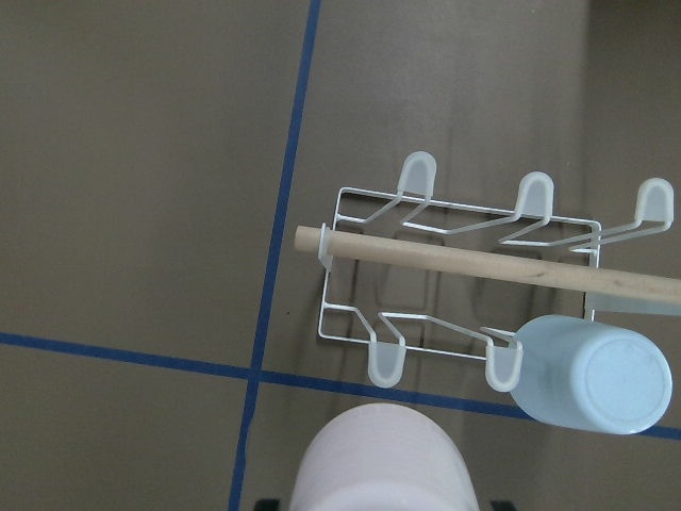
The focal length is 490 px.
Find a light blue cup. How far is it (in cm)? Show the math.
Position in the image: (592, 377)
Edge pixels: (582, 429), (600, 323)
Apparent span = √((600 − 582)² + (429 − 323)²) = 108 px
True span ≈ 6.0 cm
Depth = focal length × true span / apparent span = 490 × 6.0 / 108 = 27.2 cm
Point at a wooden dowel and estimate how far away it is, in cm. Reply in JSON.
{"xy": [398, 252], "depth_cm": 26.1}
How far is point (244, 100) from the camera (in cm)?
45.1
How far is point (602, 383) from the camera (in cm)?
26.6
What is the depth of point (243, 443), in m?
0.423
